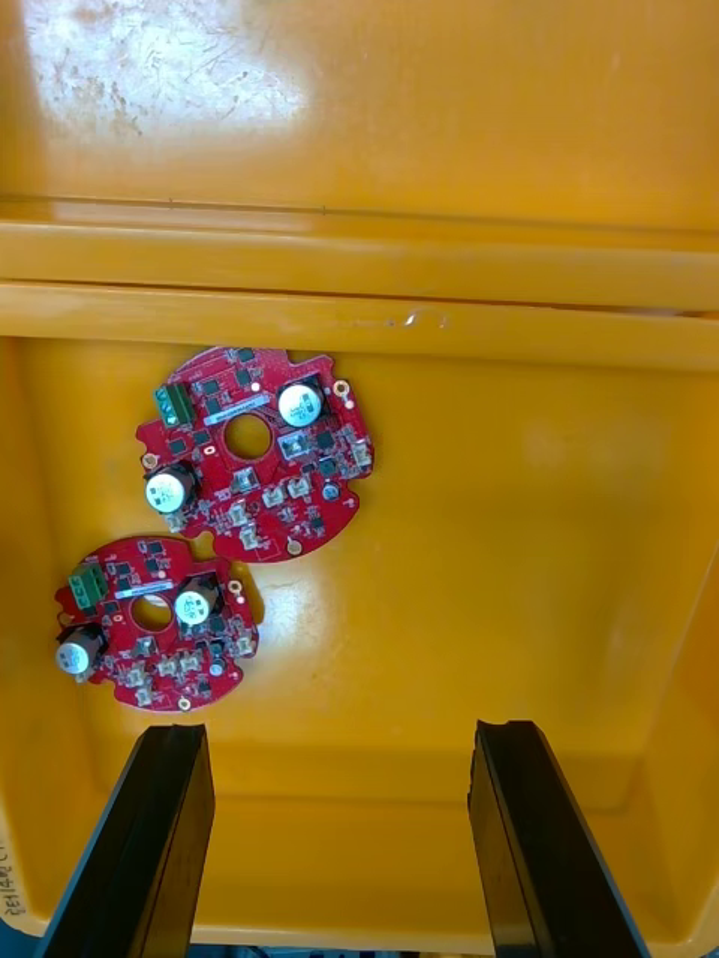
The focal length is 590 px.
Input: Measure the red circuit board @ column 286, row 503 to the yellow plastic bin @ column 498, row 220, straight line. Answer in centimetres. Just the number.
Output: 13.4
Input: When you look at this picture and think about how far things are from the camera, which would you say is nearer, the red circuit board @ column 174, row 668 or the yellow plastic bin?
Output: yellow plastic bin
